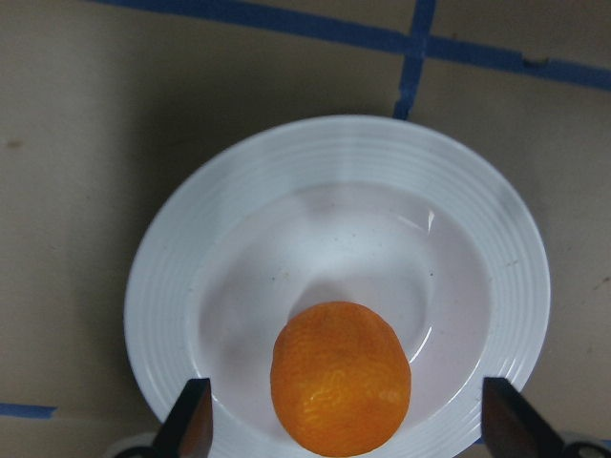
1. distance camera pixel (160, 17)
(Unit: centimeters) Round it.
Roughly 21 centimeters.
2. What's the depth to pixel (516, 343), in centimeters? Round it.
Roughly 25 centimeters from the viewpoint.
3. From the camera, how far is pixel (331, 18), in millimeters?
Depth: 212 millimeters.
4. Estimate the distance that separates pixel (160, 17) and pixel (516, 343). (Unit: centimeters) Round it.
Around 25 centimeters.
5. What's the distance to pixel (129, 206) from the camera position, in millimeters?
236 millimeters, roughly.
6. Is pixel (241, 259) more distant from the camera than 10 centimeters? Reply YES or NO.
YES
